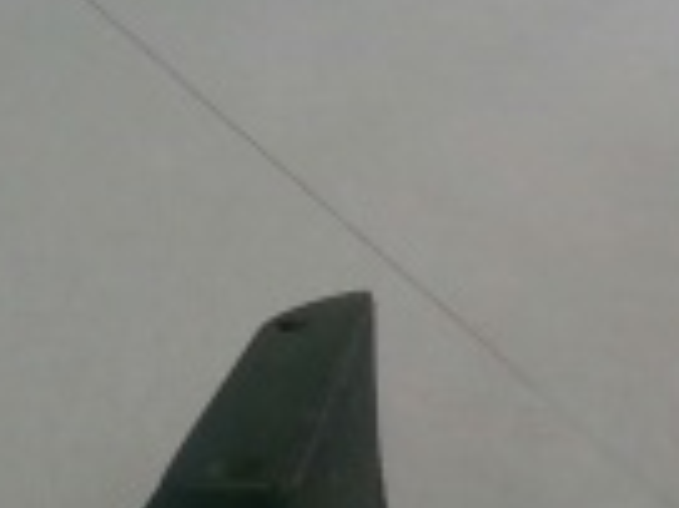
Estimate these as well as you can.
- I need the depth offset of pixel (264, 7) relative to pixel (631, 248), please. Give it in centimeters.
- roughly 5.4 centimetres
- I need the depth offset of pixel (98, 7) relative to pixel (596, 238), please. Give it in centimeters.
- roughly 6.0 centimetres
- I need the depth offset of pixel (289, 259) relative to pixel (480, 425), please. Give it in centimeters.
- roughly 2.7 centimetres
- What's the distance from my viewpoint to pixel (646, 505)? Give it in centimeters.
- roughly 15.3 centimetres
